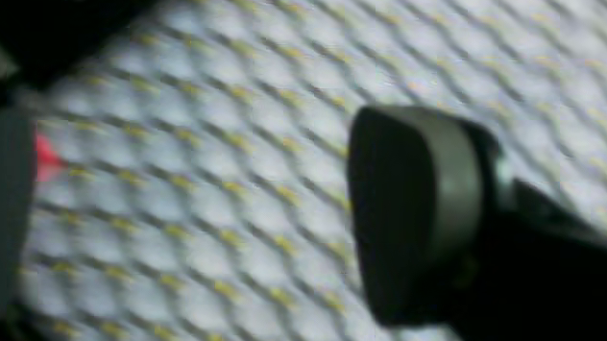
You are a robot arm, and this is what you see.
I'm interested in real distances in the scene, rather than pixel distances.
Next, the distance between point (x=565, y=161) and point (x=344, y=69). approx. 130 mm
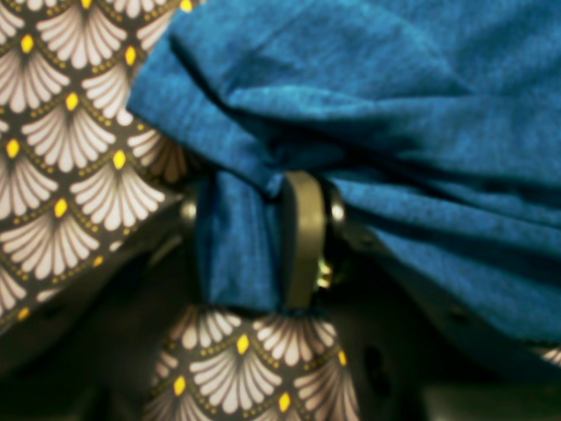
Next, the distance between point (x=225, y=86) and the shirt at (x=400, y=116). approx. 56 mm
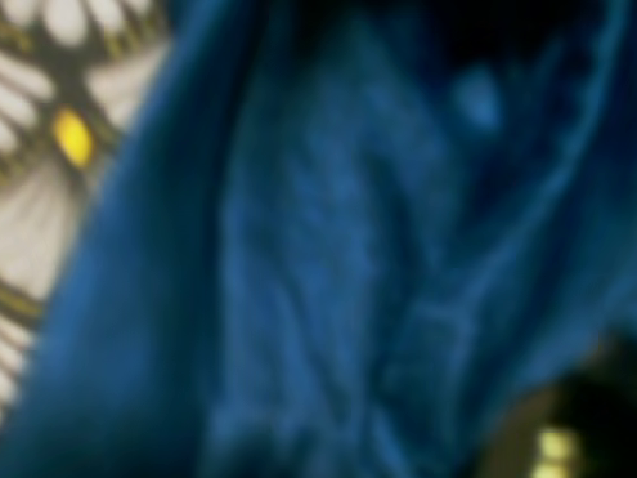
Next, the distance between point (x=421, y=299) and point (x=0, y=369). approx. 57 mm
